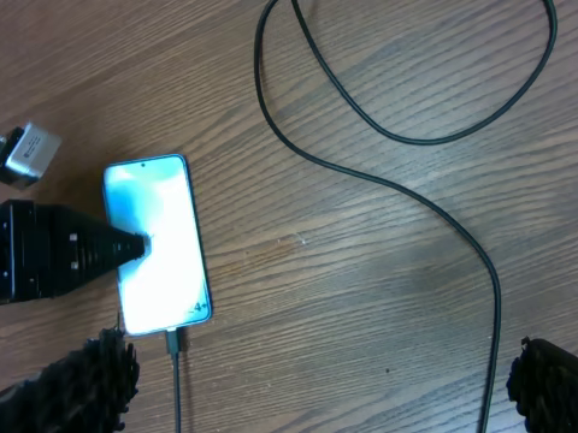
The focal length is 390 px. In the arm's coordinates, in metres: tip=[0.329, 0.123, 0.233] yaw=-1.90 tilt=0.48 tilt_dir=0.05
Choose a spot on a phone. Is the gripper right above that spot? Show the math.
Phone: pixel (148, 187)
Spot straight below the gripper: (388, 260)
Gap right in the image ≈ -0.228 m
Gap up in the image ≈ 0.065 m
Image right, in the arm's axes = (cos(yaw), sin(yaw)) = (cos(-1.90), sin(-1.90)) = (-0.323, -0.946)
Image up, in the arm's axes = (-sin(yaw), cos(yaw)) = (0.946, -0.323)
Move = gap right × image right + gap up × image up = -0.228 × (-0.323, -0.946) + 0.065 × (0.946, -0.323) = (0.135, 0.195) m
New position = tip + move = (0.329, 0.123) + (0.135, 0.195) = (0.464, 0.318) m
Length of the move = √(0.135² + 0.195²) = 0.237 m
Lined up (within 0.02 m)? 0.237 ≥ 0.02, so no
